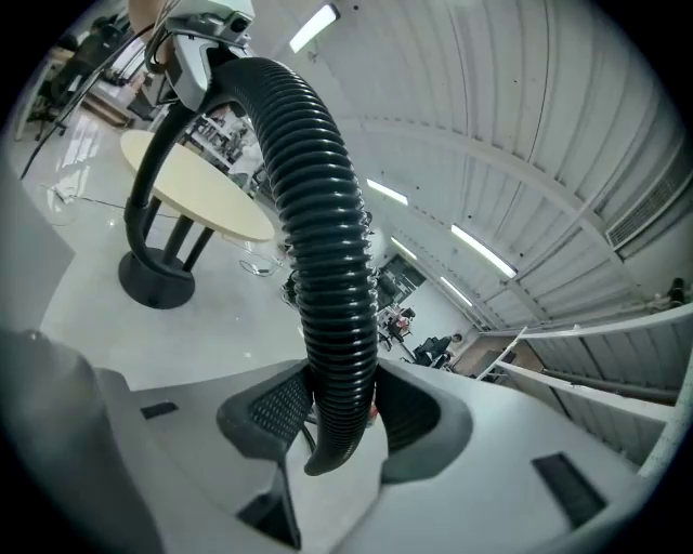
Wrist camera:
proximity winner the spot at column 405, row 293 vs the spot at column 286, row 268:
The spot at column 286, row 268
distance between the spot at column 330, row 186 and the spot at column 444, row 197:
325 cm
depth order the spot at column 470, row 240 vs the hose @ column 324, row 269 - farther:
The spot at column 470, row 240
